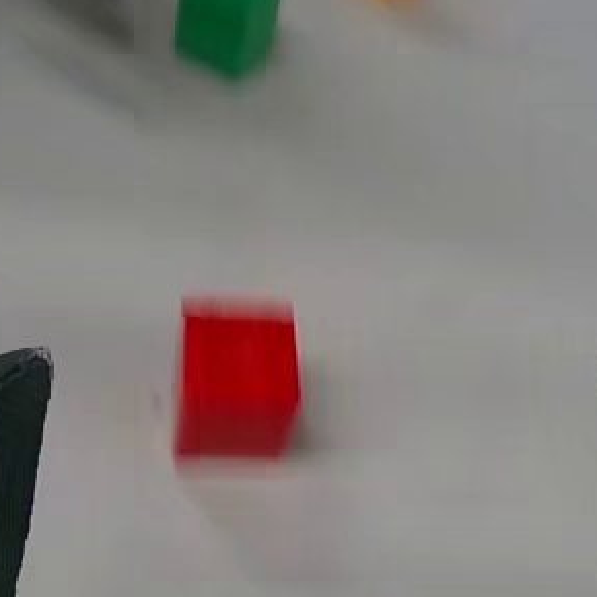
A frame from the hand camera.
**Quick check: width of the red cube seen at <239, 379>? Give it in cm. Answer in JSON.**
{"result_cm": 3.0}

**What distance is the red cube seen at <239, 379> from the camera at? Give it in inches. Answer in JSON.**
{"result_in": 8.0}

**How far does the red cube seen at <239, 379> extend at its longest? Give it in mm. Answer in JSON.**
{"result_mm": 43}

